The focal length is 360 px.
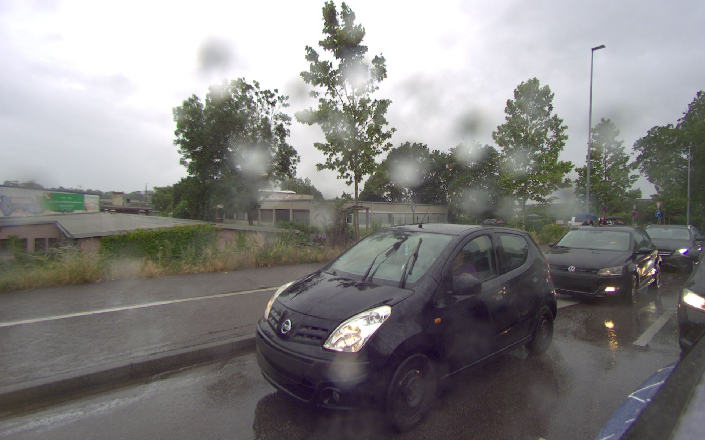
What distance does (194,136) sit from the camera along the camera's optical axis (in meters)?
29.3

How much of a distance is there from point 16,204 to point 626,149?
201 feet

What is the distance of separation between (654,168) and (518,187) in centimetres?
4341

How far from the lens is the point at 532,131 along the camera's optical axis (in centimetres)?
1911

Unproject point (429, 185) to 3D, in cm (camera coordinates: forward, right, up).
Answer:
(6994, 1568, 553)

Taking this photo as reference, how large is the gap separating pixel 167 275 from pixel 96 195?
49.6 metres

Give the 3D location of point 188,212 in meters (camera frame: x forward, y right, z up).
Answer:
(51.28, -22.41, 0.42)

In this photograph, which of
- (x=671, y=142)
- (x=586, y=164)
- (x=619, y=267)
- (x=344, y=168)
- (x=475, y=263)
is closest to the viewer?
(x=475, y=263)

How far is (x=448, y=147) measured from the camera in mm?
66752

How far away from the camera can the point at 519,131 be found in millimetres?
19165

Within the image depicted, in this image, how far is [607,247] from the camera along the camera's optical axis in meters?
7.24

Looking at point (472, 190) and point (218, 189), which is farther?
point (472, 190)

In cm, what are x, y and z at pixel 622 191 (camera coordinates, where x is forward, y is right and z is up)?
(2788, 2098, 178)

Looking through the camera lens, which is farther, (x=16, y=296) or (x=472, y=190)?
(x=472, y=190)

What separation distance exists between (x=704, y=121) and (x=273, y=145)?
48.3 meters

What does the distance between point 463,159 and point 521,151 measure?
46373 millimetres

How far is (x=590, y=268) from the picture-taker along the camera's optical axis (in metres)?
6.68

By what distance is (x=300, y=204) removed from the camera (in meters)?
48.8

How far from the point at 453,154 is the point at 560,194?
4915 centimetres

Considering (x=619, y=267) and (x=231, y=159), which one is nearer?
(x=619, y=267)

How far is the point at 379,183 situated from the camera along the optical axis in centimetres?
7713

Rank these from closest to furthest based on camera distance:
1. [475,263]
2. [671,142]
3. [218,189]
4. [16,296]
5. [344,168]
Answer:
1. [475,263]
2. [16,296]
3. [344,168]
4. [218,189]
5. [671,142]

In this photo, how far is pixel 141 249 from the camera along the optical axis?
57.1 ft
